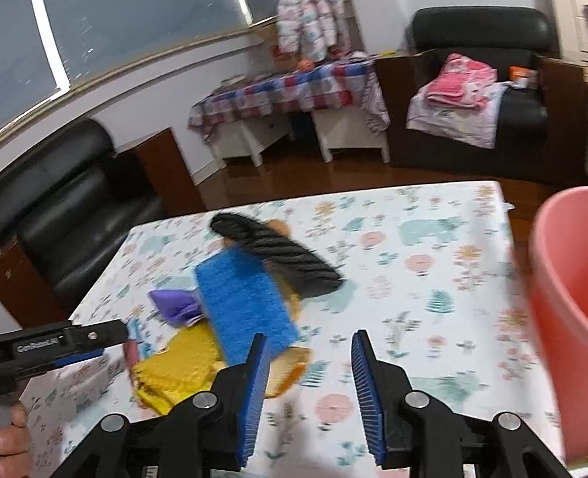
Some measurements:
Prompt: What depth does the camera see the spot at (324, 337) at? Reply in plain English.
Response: Looking through the camera, the spot at (324, 337) is about 0.222 metres away.

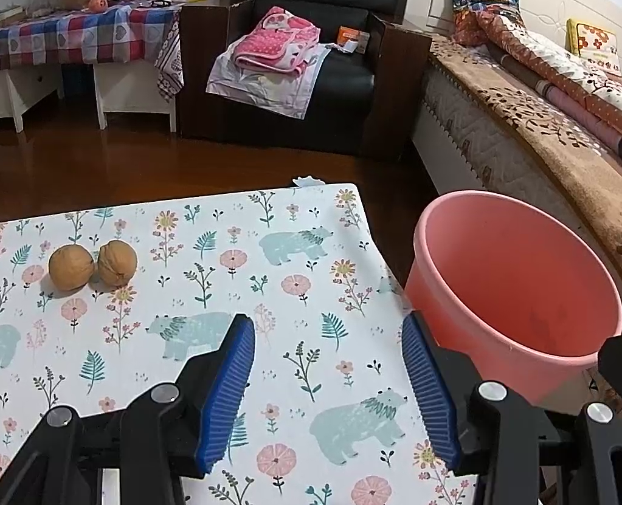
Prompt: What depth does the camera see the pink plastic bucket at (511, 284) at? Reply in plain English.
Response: Looking through the camera, the pink plastic bucket at (511, 284) is about 0.406 metres away.

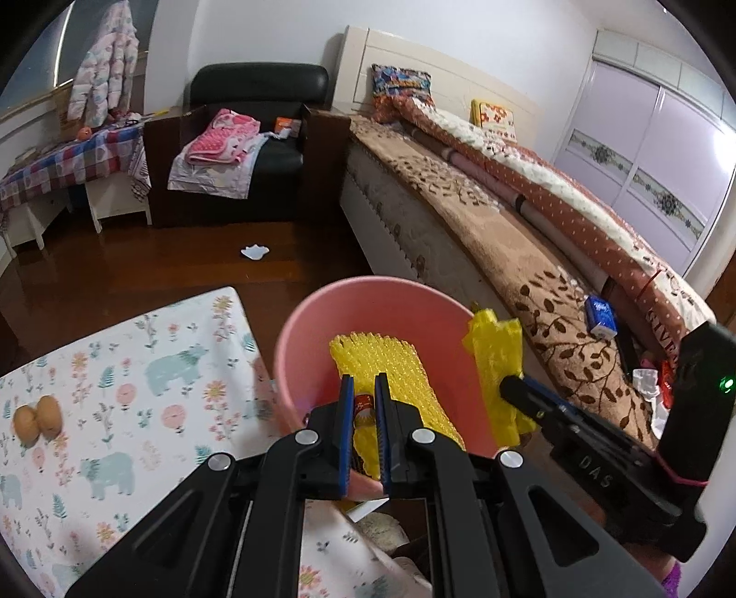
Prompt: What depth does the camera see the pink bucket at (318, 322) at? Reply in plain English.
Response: Looking through the camera, the pink bucket at (318, 322) is about 0.272 metres away.

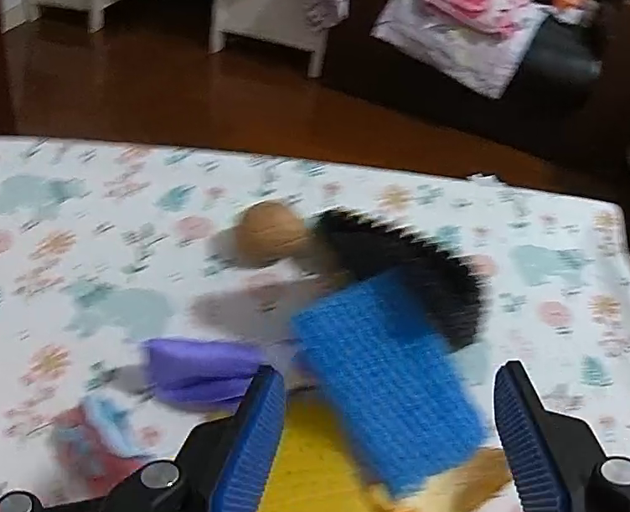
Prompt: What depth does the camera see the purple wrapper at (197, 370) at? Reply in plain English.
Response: Looking through the camera, the purple wrapper at (197, 370) is about 0.214 metres away.

